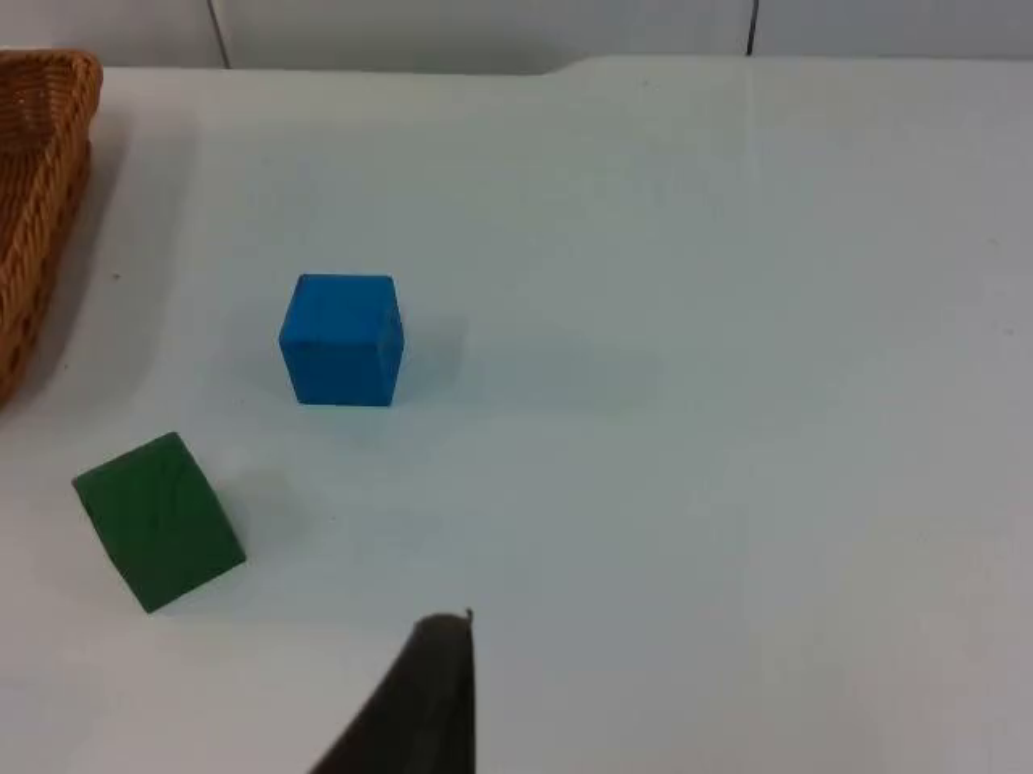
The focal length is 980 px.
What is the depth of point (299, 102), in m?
0.709
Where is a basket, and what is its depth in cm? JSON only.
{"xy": [34, 194], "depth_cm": 54.1}
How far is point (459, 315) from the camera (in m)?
0.562
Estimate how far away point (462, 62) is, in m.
0.752
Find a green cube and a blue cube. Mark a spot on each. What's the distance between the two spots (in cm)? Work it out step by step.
Green cube: pixel (157, 520), depth ≈ 42.0 cm
Blue cube: pixel (339, 341), depth ≈ 48.2 cm
Gap in the image plane ≈ 10.4 cm
Depth gap = 48.2 − 42.0 = 6.2 cm
Total distance = √(gap in the image plane² + depth gap²) = √(10.4² + 6.2²) = 12.1 cm
